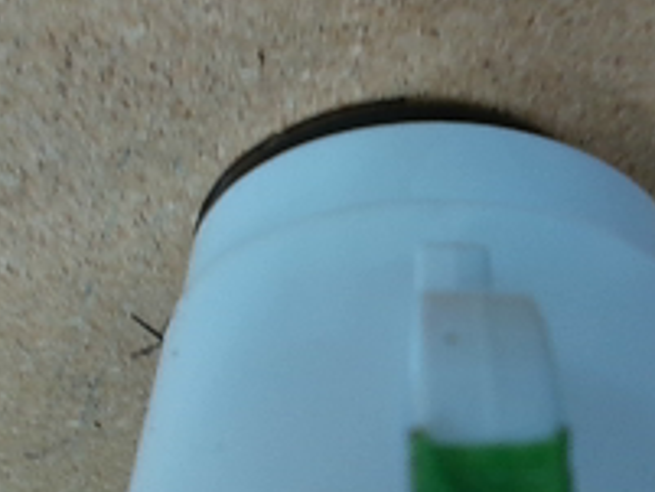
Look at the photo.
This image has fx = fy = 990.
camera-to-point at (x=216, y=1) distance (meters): 0.227
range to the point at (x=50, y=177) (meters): 0.264
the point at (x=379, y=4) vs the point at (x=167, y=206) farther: point at (x=167, y=206)
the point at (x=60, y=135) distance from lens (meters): 0.254
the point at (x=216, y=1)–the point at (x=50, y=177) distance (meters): 0.072
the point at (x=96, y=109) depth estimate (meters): 0.248
